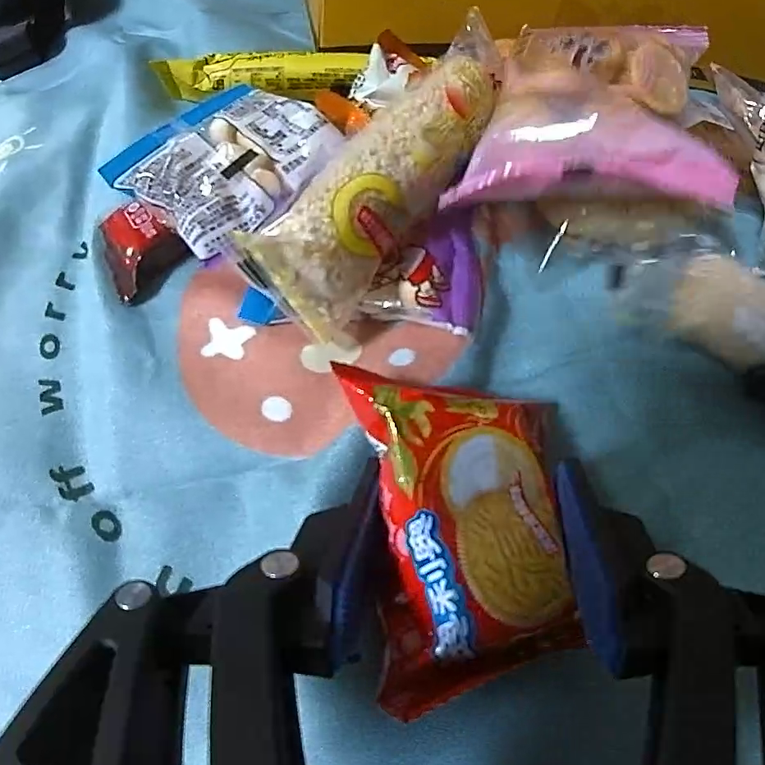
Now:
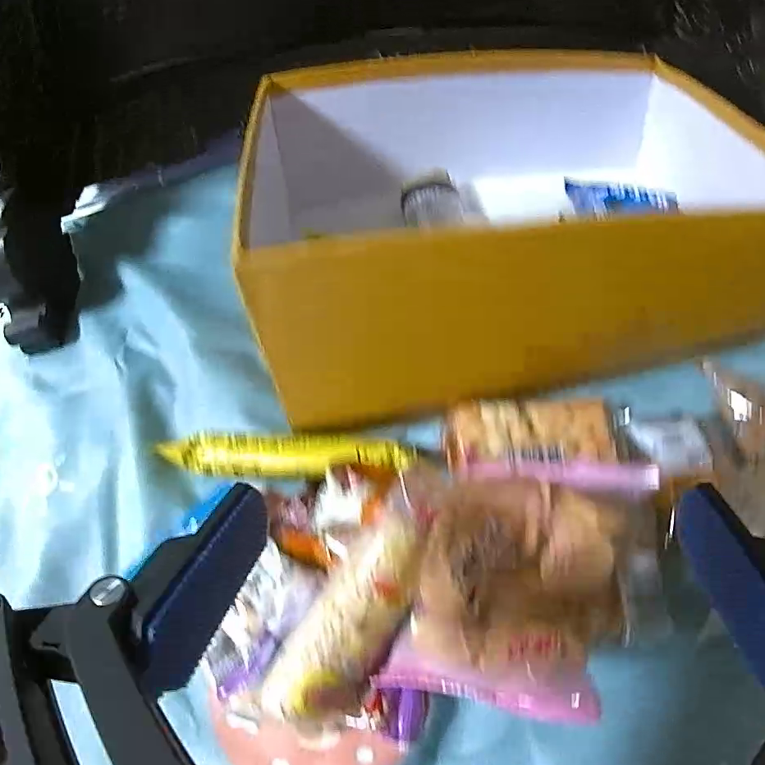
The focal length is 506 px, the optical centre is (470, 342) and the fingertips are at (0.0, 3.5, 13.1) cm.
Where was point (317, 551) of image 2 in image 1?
[351, 118]
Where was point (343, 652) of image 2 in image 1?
[404, 163]
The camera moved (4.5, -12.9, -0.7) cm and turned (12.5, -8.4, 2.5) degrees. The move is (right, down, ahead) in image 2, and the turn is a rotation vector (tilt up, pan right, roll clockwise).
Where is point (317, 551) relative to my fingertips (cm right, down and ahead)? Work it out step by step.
In image 1: (351, 118)
Lens distortion: too large to triangulate
Depth by eye ≈ 18.9 cm
Right of the camera ≈ -6.3 cm
Down from the camera ≈ 8.7 cm
From the fingertips = (right, down, depth) - fingertips = (-6.3, 8.7, 18.9) - (0.0, 3.5, 13.1) = (-6.3, 5.2, 5.8) cm
Between the fingers? no
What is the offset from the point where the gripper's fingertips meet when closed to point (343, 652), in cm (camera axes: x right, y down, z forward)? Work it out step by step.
In image 1: (404, 163)
Lens distortion: too large to triangulate
Depth by eye ≈ 14.9 cm
Right of the camera ≈ -4.5 cm
Down from the camera ≈ 10.9 cm
From the fingertips = (right, down, depth) - fingertips = (-4.5, 10.9, 14.9) - (0.0, 3.5, 13.1) = (-4.5, 7.4, 1.8) cm
Between the fingers? no
